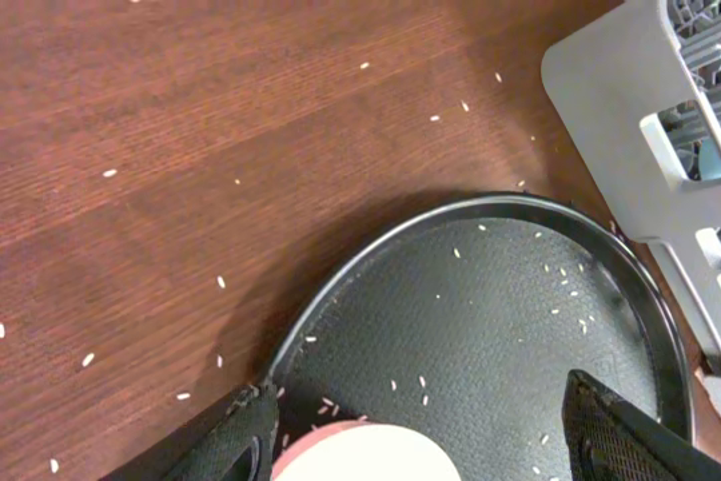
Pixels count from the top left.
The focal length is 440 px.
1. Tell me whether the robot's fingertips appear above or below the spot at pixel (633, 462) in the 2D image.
above
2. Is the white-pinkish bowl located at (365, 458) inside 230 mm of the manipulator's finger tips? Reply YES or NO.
YES
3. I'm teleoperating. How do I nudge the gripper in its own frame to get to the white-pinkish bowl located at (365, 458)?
left: 29 mm; down: 127 mm; forward: 80 mm
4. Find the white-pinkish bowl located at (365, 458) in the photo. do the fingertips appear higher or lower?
higher
